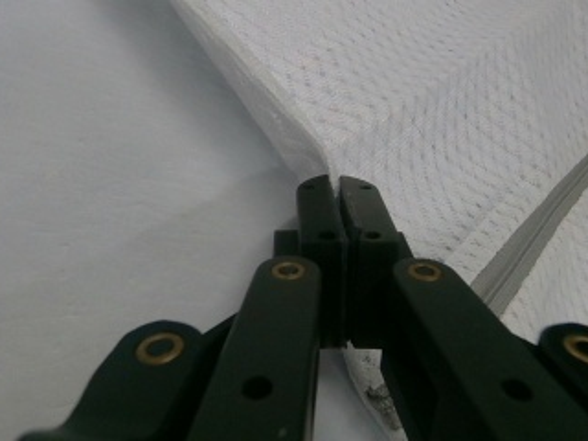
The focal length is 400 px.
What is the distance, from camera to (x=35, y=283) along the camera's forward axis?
8.6 cm

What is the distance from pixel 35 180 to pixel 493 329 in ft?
0.325

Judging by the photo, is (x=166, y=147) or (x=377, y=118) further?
(x=377, y=118)

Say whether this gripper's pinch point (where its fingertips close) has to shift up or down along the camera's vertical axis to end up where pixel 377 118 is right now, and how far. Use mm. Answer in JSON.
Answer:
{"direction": "up", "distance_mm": 32}

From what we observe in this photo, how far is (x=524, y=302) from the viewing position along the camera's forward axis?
0.134 m

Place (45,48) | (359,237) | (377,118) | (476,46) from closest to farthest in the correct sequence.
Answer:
(359,237) → (45,48) → (377,118) → (476,46)

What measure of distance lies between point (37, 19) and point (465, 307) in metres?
0.123

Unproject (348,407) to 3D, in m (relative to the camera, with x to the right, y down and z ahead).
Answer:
(0.013, 0.045, 0.095)

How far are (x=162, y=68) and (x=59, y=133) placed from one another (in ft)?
0.109

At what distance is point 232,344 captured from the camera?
59 mm

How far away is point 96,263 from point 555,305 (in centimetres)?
15.5

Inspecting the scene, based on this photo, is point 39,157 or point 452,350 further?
point 39,157

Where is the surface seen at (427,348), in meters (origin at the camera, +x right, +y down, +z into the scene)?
(0.021, 0.020, 0.061)

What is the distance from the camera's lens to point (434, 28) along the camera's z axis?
0.554ft

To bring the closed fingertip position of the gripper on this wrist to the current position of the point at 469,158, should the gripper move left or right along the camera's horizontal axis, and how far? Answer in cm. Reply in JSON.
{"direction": "right", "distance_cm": 6.0}

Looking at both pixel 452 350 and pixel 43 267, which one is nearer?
pixel 452 350

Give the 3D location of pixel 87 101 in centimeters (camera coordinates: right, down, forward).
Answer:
(-5.3, -3.0, 10.3)

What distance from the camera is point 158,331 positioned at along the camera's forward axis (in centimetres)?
6.4

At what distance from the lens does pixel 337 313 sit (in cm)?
8.6

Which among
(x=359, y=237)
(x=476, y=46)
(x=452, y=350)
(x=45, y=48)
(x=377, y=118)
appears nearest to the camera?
(x=452, y=350)

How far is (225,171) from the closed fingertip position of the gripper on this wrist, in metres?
0.029

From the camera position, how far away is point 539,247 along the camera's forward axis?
152 mm

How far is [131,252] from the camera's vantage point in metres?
0.095

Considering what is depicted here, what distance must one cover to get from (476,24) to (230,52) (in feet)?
0.445

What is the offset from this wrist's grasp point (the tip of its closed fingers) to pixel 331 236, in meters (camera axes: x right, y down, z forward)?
(0.000, 0.008, -0.023)

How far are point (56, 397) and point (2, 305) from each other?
0.071 ft

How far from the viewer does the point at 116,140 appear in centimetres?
10.3
